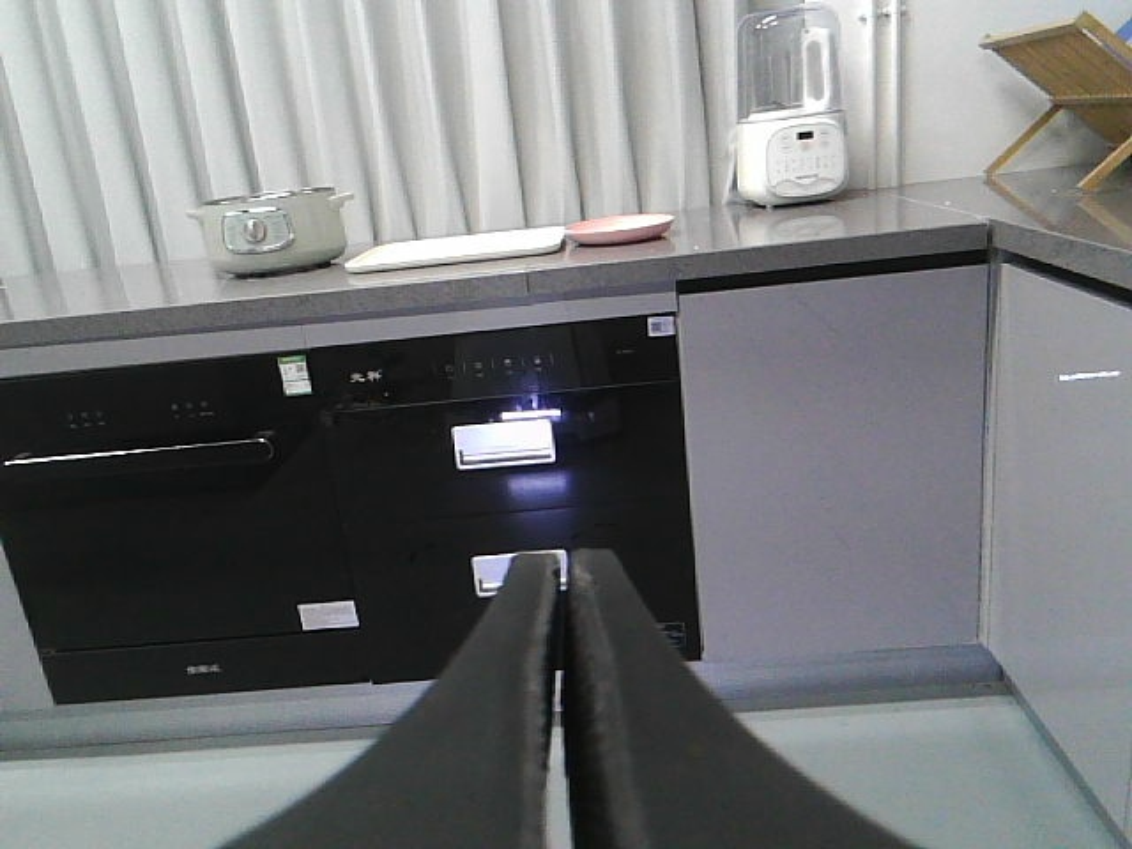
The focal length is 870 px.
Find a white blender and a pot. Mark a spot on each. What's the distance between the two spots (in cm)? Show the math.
White blender: at (791, 158), depth ~ 167.6 cm
Pot: at (269, 230), depth ~ 152.7 cm
Gap across the image ~ 95.9 cm
Depth gap = 167.6 - 152.7 = 14.9 cm
Straight-line distance = sqrt(gap across the image**2 + depth gap**2) = sqrt(95.9**2 + 14.9**2) = 97.1 cm
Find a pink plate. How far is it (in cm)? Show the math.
Location: (619, 229)
Opposite edges: (566, 232), (669, 226)
Apparent size = sqrt((669 - 566)**2 + (232 - 226)**2) = 103 px
Physical size ~ 18.2 cm
Depth = focal length * physical size / apparent size = 870 * 18.2 / 103 = 153.7 cm
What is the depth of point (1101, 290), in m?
1.049
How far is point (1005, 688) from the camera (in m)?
1.546
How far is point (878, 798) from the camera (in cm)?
134.6
